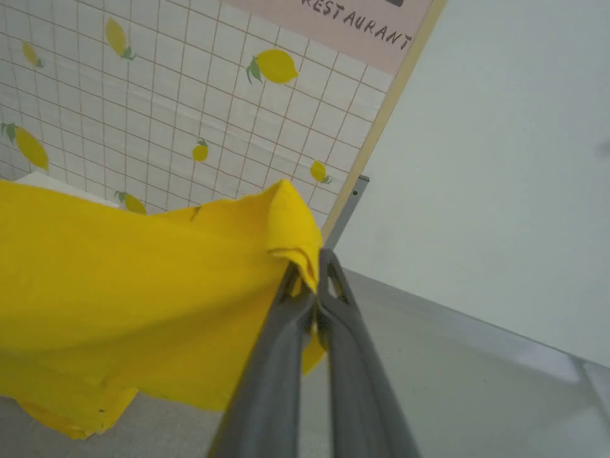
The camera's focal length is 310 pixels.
distance camera to the point at (467, 313) (cm) ... 88.0
depth excess of the point at (397, 179) over the point at (182, 121) (cm) ... 15.4
sensor-to-point at (44, 156) distance (cm) ... 63.1
extra depth of the point at (443, 143) over the point at (361, 46) (cm) ... 20.4
d(the point at (443, 143), the point at (44, 156)) (cm) ... 82.9
the point at (456, 320) distance from lens (cm) ... 87.6
the point at (397, 179) to the point at (182, 121) dist (cm) ... 45.8
the point at (467, 313) to the point at (361, 46) straight line (cm) ... 77.1
